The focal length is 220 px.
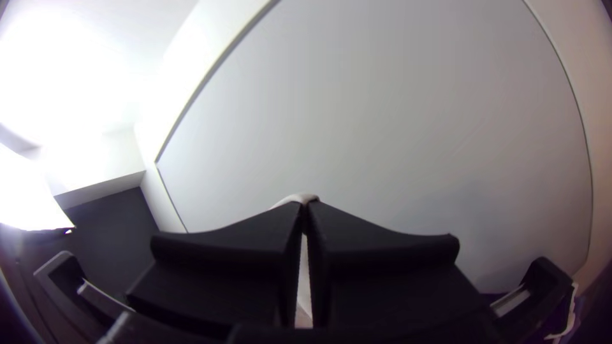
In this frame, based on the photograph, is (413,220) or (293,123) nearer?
(413,220)

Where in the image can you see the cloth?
[294,198]

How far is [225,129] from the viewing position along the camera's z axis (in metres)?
0.79

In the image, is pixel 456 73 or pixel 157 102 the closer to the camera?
pixel 456 73

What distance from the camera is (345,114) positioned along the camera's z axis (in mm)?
586

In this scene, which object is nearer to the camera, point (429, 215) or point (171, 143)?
point (429, 215)

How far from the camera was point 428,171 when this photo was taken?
509 mm

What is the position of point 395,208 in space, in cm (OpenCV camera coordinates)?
(24.8, 17.5, 55.8)

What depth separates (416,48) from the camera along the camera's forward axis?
47.8cm

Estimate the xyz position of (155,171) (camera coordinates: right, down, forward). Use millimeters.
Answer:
(-996, 169, 1189)

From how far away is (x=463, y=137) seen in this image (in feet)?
1.50

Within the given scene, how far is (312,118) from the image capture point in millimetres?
630

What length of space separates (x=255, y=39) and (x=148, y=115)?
37.54 inches

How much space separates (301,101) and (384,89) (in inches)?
9.53

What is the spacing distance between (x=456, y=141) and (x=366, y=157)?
0.25m

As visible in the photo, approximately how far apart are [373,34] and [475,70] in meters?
0.29

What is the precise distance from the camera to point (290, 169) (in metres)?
0.69

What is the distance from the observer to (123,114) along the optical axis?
1.18m
